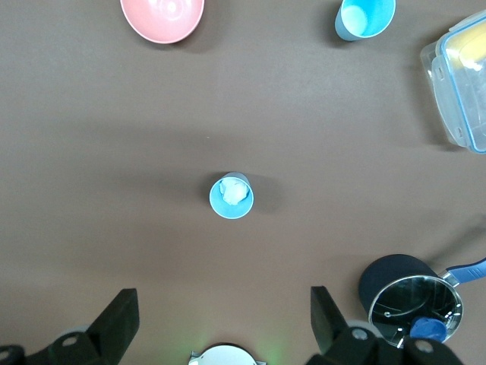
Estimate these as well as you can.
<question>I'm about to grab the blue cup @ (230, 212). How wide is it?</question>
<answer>It measures about 8.1 cm.</answer>
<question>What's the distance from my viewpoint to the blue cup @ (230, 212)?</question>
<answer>Approximately 54.8 cm.</answer>
